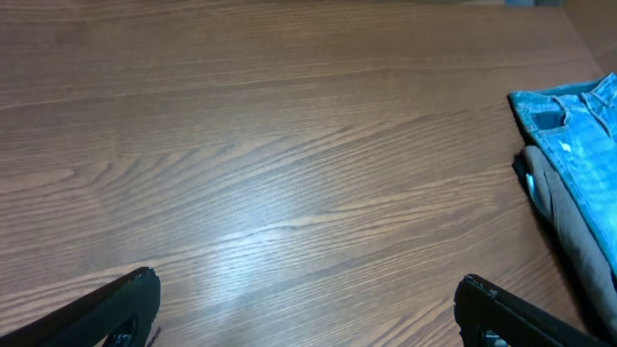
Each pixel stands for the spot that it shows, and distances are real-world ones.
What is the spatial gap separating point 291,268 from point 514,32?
0.750 metres

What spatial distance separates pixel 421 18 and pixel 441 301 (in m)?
0.537

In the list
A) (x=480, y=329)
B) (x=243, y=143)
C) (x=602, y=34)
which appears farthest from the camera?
(x=602, y=34)

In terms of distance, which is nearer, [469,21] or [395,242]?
[395,242]

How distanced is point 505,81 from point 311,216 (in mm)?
532

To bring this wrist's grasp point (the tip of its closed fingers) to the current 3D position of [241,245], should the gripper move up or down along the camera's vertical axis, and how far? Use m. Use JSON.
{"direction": "down", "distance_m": 0.053}

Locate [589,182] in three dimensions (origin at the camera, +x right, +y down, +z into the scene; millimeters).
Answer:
(516, 15, 571)

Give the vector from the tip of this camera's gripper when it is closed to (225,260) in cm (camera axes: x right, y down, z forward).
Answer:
(-10.0, 6.9, 27.8)

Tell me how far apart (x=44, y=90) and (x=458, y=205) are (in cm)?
59.7

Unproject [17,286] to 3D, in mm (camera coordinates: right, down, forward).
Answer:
(-288, 111, 307)

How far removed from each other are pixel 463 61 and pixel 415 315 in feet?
1.639

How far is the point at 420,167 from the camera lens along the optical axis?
1.671 feet

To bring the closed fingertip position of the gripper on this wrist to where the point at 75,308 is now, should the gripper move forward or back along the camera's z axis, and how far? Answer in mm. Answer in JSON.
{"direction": "back", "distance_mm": 29}

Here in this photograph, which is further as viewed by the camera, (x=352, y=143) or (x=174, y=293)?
(x=352, y=143)

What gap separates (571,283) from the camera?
1.719 feet

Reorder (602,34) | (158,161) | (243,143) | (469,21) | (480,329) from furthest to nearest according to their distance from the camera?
(602,34)
(469,21)
(243,143)
(158,161)
(480,329)

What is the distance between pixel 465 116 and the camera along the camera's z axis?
0.580 meters

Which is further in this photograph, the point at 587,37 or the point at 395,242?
the point at 587,37

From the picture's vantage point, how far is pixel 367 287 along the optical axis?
1.365 ft

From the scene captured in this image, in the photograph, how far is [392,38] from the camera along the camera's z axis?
1.937 feet

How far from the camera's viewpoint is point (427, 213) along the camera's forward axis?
483 millimetres

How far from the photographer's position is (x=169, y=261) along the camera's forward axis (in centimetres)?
35.5

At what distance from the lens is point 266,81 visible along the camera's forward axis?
18.68 inches

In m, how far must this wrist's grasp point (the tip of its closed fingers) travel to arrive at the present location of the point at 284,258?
0.310

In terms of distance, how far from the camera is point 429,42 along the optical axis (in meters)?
0.618

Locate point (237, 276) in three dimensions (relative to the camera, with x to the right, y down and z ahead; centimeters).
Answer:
(-8.5, 12.1, 37.2)

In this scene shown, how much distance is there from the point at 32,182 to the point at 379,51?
540 millimetres
